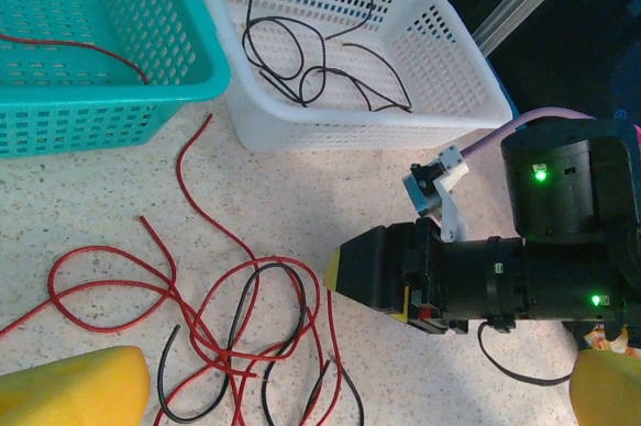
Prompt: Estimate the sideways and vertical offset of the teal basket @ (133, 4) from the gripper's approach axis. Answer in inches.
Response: 7.6 left and 2.7 up

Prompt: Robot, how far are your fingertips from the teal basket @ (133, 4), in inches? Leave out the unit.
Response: 15.4

